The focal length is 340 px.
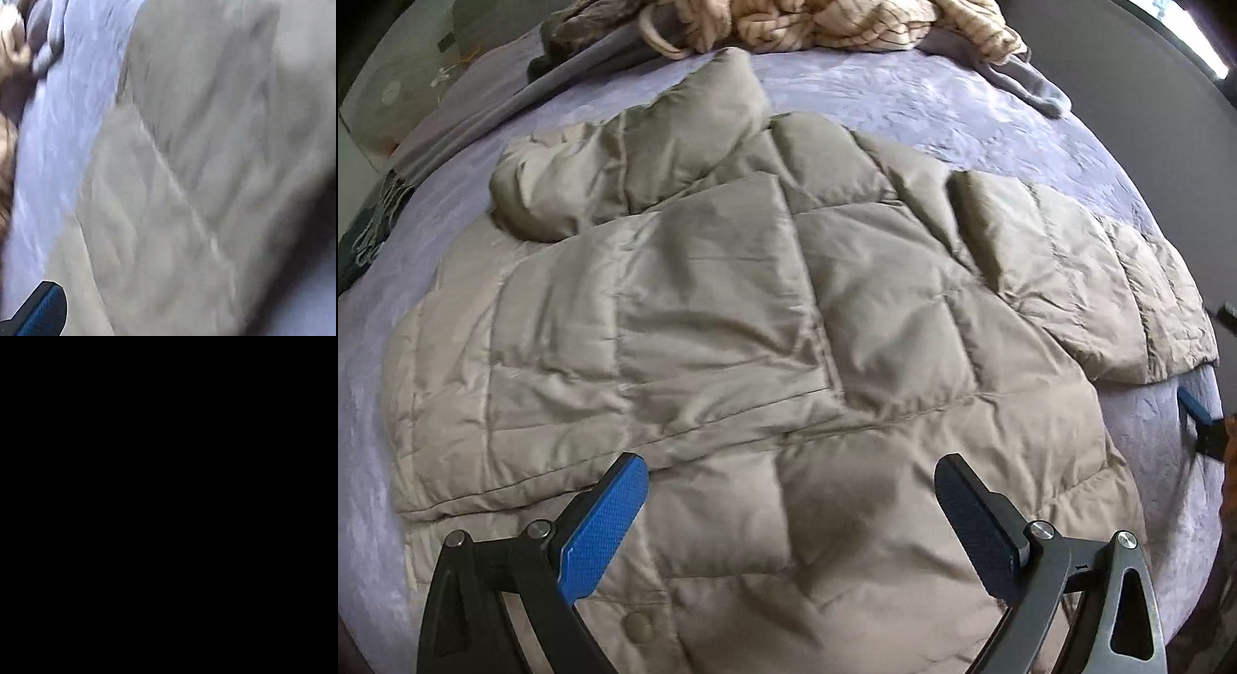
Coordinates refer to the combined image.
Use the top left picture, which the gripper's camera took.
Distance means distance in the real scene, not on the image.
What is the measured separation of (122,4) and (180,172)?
5.78 inches

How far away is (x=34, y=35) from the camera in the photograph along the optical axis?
39.2 cm

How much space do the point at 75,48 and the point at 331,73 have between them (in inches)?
10.00

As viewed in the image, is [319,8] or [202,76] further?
[202,76]

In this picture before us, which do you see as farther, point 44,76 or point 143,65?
point 44,76

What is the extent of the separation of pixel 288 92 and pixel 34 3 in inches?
18.70

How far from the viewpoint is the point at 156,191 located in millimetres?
149

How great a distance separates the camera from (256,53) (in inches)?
4.04

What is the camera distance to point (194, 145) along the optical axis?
12.9cm

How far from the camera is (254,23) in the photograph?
0.10m

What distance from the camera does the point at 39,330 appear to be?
0.09m

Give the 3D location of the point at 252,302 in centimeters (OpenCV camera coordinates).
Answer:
(2.8, 4.5, 10.5)

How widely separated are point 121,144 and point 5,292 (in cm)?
55.3

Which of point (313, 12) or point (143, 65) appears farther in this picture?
point (143, 65)

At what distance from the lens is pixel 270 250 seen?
98 millimetres

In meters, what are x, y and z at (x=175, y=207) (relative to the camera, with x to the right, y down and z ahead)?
(0.003, 0.016, 0.137)

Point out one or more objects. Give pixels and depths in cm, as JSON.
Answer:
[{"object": "sleeve", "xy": [246, 120], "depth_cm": 10.8}]

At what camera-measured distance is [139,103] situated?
0.17 meters
